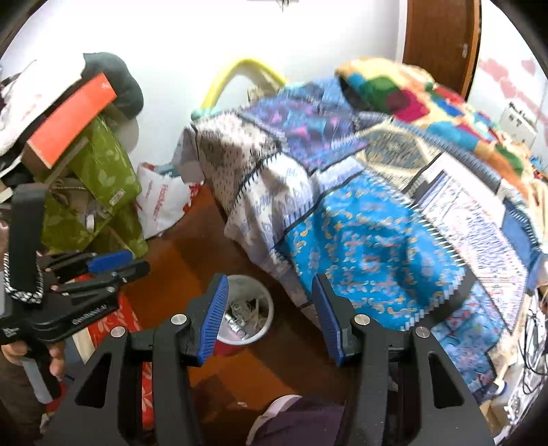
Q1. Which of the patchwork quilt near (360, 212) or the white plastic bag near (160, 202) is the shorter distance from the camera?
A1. the patchwork quilt

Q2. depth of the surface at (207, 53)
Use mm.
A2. 748 millimeters

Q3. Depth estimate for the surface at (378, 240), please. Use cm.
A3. 27.6 centimeters

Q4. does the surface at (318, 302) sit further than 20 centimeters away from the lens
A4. no

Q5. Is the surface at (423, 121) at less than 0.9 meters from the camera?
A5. yes

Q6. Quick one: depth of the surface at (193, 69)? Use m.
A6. 0.773 meters

